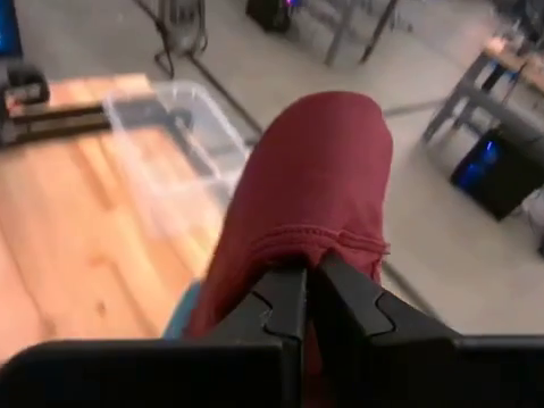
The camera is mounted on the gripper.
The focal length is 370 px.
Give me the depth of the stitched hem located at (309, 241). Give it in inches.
Approximately 3.8 in.
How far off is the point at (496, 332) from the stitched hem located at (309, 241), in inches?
I'd say 86.6 in.
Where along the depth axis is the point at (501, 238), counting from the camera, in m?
Close to 2.413 m.
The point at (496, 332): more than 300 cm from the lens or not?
no
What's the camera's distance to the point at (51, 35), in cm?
Roughly 253.5 cm.
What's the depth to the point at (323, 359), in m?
About 0.091 m from the camera.
